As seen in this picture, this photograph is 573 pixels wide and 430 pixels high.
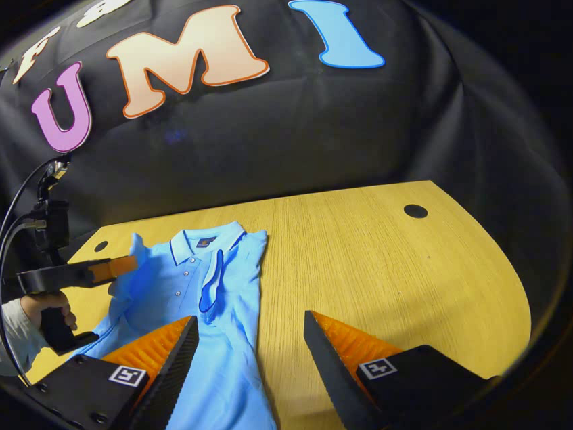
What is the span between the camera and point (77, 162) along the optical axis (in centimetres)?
36.7

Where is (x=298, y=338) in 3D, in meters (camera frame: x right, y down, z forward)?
(0.022, 0.171, 0.229)

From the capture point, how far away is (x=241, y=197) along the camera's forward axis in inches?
21.40

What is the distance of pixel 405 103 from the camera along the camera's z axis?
1.416 ft

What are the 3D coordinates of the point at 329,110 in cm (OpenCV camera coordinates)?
(10.7, -26.6, 43.2)

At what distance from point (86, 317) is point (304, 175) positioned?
24.34 inches

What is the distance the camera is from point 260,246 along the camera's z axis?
0.370 metres

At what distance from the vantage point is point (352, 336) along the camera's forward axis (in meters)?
0.102

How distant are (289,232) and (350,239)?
0.119 m

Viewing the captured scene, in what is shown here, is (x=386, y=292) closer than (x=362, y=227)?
Yes

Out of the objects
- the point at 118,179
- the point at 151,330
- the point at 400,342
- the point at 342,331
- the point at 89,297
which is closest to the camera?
the point at 342,331

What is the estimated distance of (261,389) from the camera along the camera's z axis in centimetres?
16.2

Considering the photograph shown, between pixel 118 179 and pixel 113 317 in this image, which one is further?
pixel 118 179

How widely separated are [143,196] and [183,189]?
130 mm

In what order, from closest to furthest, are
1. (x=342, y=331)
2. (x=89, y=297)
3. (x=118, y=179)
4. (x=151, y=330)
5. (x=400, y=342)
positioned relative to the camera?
1. (x=342, y=331)
2. (x=400, y=342)
3. (x=151, y=330)
4. (x=89, y=297)
5. (x=118, y=179)

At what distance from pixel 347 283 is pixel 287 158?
1.109 feet

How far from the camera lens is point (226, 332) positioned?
22.8 cm

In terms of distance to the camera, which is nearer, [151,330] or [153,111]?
[151,330]

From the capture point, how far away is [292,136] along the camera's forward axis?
1.514 feet

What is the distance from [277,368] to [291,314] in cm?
8.7

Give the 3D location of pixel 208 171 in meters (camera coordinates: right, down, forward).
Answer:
(-0.183, -0.121, 0.488)

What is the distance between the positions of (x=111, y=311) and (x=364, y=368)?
14.83 inches

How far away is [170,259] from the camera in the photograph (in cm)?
37.2
